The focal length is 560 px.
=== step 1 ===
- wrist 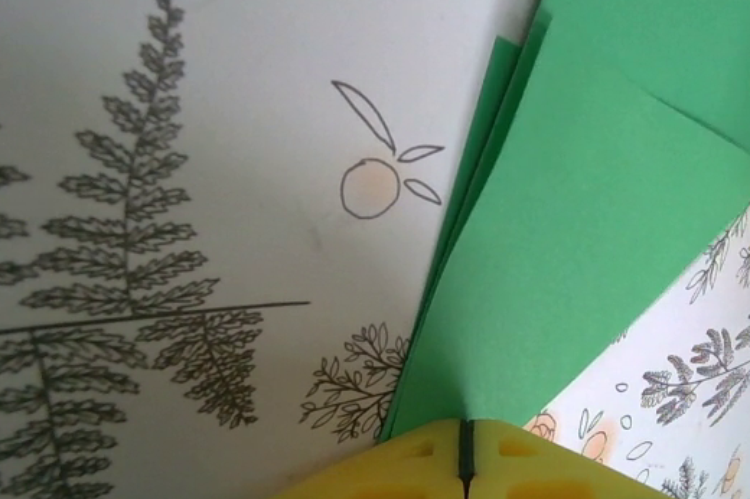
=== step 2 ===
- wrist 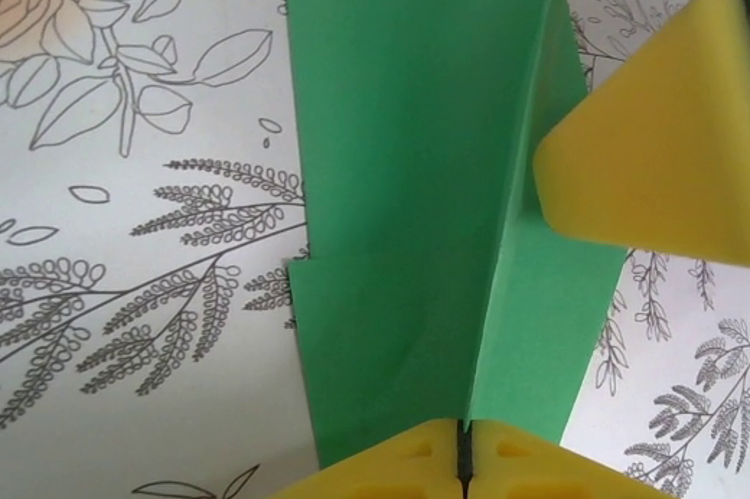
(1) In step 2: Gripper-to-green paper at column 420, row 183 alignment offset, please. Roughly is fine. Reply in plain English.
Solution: Aligning the claw with the green paper at column 420, row 183 in the end effector's frame takes 9 mm to the left and 28 mm up.
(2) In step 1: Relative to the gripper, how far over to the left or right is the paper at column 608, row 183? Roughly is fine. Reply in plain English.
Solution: The side-to-side move that centers the gripper on the paper at column 608, row 183 is 26 mm to the right.
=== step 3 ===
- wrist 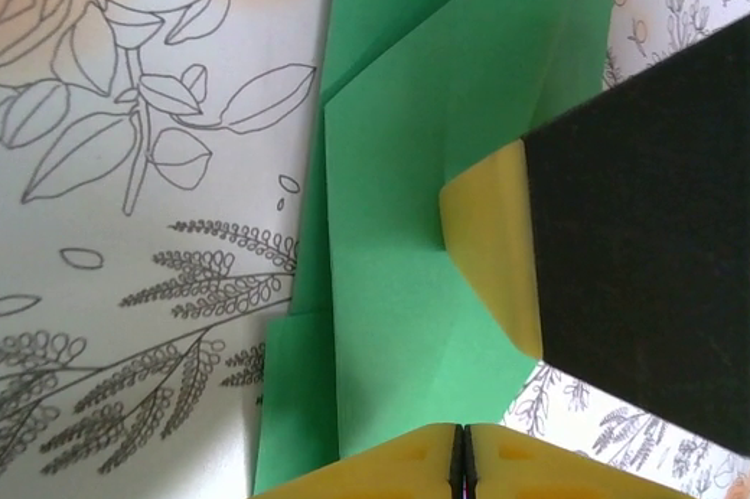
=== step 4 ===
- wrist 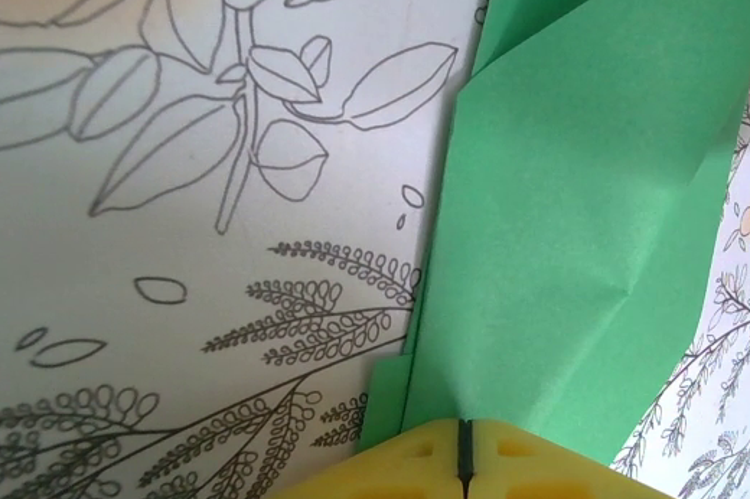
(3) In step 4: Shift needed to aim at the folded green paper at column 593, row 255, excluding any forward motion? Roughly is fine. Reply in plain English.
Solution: To point right at the folded green paper at column 593, row 255, I need to shift 22 mm to the right and 28 mm up.
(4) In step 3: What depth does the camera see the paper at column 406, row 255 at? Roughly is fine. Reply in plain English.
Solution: The camera is separated from the paper at column 406, row 255 by 119 mm.
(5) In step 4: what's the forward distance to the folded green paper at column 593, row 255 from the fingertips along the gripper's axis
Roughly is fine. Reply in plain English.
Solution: The remaining forward travel before the fingers are even with the folded green paper at column 593, row 255 is 15 mm.
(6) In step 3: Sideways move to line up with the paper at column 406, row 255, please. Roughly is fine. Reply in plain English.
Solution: With respect to the gripper tips, the lateral displacement of the paper at column 406, row 255 is 12 mm to the left.
